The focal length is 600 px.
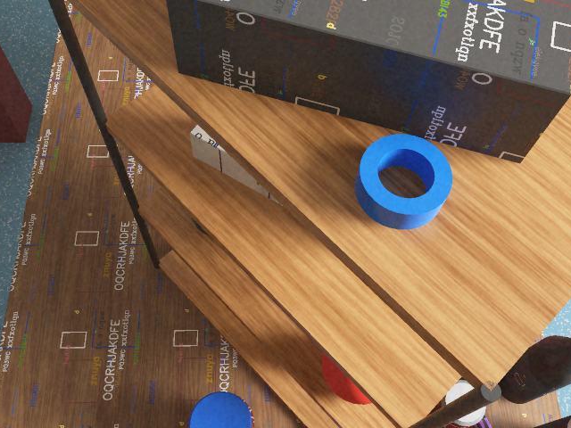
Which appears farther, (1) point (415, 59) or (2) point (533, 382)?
(2) point (533, 382)

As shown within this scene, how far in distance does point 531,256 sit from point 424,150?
8.4 centimetres

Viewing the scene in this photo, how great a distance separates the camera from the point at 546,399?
84.9 cm

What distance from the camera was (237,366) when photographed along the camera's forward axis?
0.85 meters

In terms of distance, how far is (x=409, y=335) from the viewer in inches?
19.61

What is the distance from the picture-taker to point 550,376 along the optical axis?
72.0 centimetres

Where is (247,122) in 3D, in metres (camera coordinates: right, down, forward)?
(-0.023, -0.056, 0.369)

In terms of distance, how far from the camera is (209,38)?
346 mm

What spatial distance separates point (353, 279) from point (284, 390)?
1.192 ft

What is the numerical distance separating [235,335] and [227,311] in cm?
3.8

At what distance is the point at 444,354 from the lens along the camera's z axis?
317mm

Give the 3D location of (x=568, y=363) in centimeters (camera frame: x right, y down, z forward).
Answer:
(32.7, 17.2, 69.5)

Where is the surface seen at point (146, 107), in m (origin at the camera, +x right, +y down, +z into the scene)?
(-0.135, -0.104, 0.589)

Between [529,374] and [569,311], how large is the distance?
3.725ft

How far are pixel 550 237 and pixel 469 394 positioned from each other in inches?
3.96

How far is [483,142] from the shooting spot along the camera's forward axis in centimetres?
35.6

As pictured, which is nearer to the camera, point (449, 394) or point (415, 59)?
point (415, 59)

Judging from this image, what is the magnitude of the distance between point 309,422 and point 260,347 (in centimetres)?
12.0

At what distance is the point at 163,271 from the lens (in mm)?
902

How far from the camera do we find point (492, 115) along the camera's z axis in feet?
1.10
